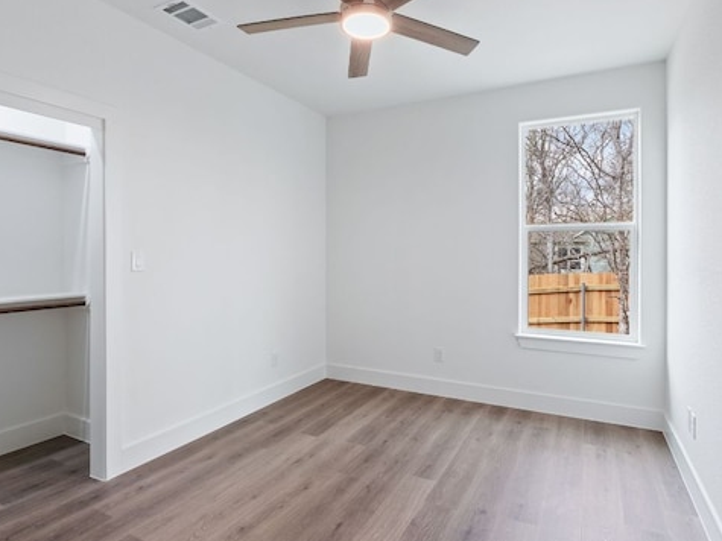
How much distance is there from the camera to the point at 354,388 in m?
4.23

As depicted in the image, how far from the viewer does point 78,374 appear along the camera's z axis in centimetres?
336

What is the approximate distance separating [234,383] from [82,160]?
1965mm

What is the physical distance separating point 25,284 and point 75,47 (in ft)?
5.42

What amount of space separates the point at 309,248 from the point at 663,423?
331 centimetres

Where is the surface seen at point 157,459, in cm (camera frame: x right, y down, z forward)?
(-128, 121, 292)

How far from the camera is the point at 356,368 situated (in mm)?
4407

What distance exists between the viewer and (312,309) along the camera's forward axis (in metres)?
4.41

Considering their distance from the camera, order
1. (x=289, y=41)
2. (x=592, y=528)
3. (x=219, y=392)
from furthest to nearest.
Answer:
(x=219, y=392) → (x=289, y=41) → (x=592, y=528)

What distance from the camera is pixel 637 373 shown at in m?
3.11

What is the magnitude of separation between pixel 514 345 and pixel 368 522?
78.9 inches

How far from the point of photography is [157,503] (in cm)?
242

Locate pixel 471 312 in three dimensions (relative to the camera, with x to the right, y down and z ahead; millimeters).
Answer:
(1007, 371, 3787)

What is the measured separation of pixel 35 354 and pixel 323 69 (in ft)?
9.58

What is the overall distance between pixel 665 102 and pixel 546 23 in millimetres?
1205

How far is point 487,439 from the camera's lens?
302 centimetres

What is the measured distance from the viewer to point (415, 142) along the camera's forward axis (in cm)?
400

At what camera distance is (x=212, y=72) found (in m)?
3.23

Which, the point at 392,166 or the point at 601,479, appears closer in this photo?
the point at 601,479

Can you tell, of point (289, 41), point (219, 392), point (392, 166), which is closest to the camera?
point (289, 41)

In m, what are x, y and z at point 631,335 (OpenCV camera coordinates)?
(2.14, 0.51, 3.23)

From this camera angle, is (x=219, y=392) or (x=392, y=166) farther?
(x=392, y=166)

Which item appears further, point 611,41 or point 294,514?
point 611,41
